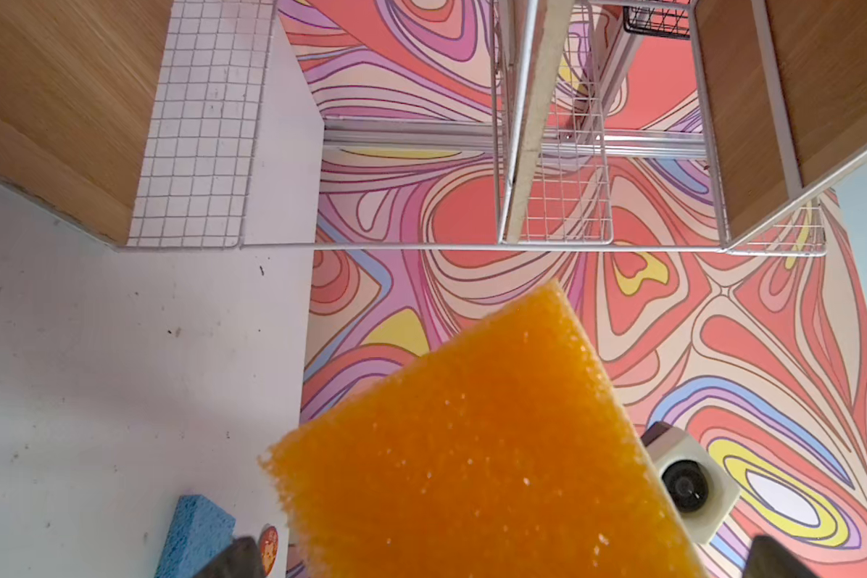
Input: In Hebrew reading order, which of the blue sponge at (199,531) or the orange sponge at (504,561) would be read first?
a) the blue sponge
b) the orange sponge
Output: b)
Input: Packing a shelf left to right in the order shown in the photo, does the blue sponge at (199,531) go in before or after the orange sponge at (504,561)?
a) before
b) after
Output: a)
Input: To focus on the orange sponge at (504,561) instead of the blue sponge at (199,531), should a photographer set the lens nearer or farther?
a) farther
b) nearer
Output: b)
